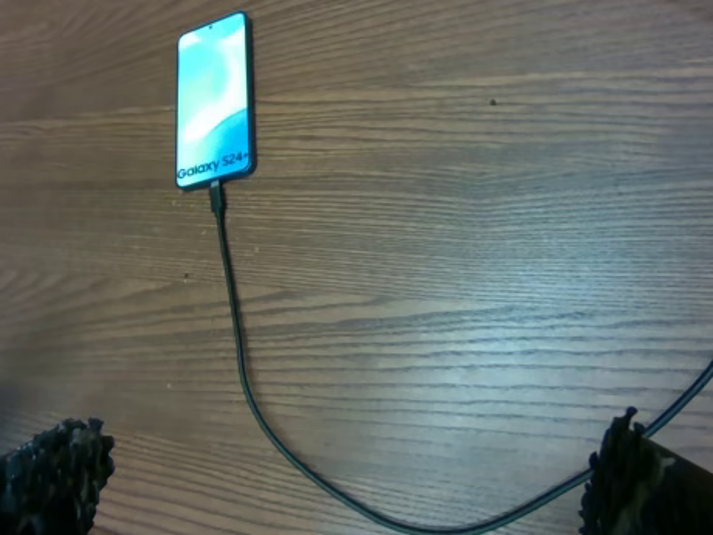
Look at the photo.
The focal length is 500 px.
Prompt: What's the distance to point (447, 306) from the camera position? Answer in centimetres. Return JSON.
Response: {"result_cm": 33.0}

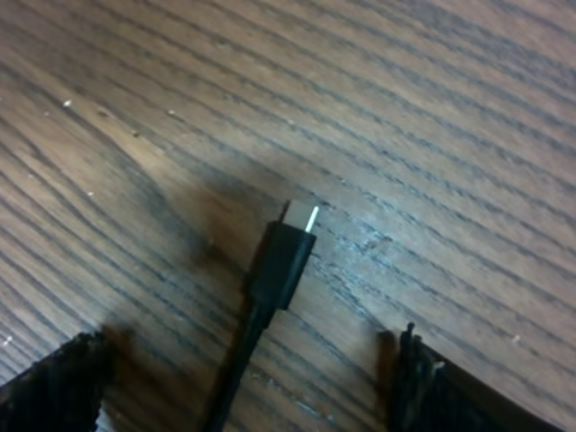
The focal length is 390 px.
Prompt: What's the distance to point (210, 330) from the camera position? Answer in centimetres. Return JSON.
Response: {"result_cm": 10.0}

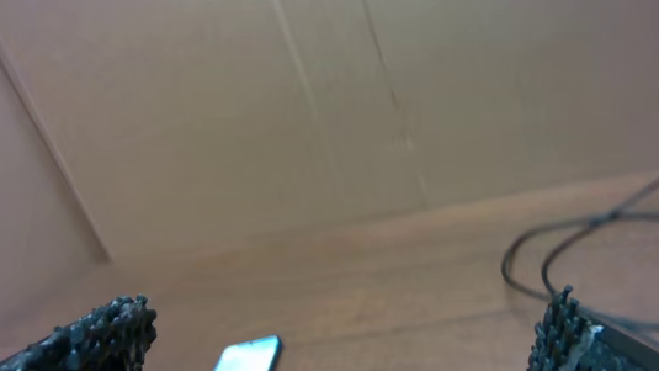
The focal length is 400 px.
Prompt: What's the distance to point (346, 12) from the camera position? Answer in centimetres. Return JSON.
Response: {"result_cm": 59.0}

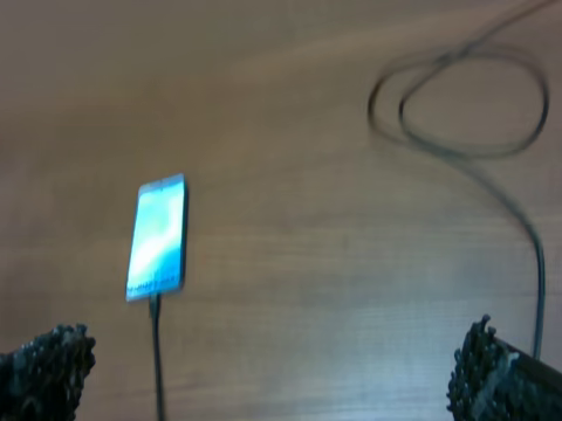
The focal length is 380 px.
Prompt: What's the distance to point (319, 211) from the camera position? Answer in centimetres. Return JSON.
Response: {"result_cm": 43.6}

